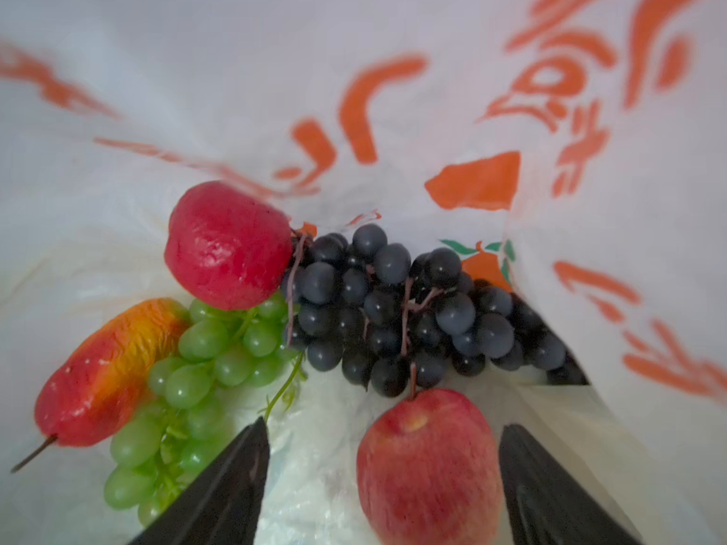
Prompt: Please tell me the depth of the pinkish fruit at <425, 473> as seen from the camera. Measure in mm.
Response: 120 millimetres, roughly.

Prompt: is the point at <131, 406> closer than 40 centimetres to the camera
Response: Yes.

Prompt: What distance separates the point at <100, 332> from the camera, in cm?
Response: Somewhere near 17.8 centimetres.

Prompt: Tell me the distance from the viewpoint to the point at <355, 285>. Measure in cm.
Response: 16.2 centimetres.

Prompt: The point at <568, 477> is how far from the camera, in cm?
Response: Looks like 7.0 centimetres.

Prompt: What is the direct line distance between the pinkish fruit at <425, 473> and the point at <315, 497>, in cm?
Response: Just about 7.2 centimetres.

